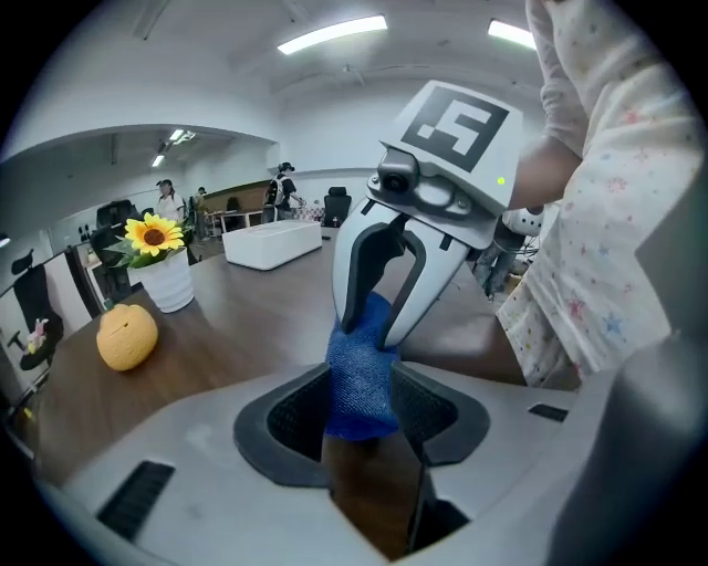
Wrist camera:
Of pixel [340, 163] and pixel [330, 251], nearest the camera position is pixel [330, 251].
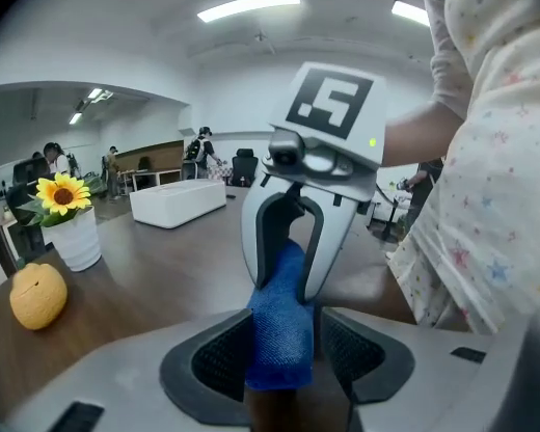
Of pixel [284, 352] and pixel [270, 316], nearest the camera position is pixel [284, 352].
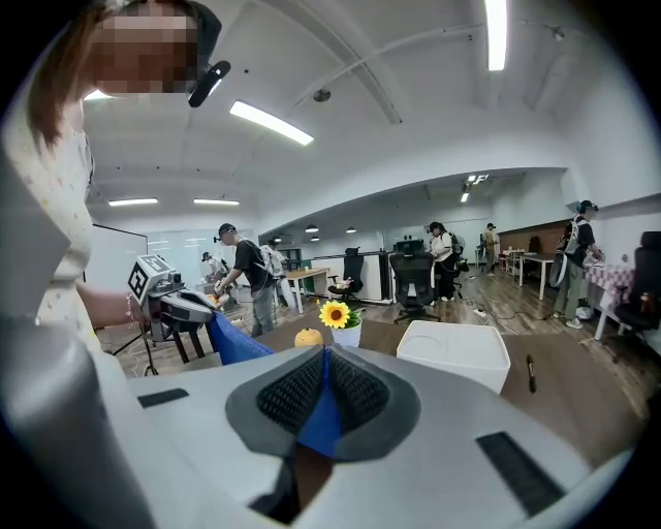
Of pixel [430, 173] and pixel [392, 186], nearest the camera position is pixel [430, 173].
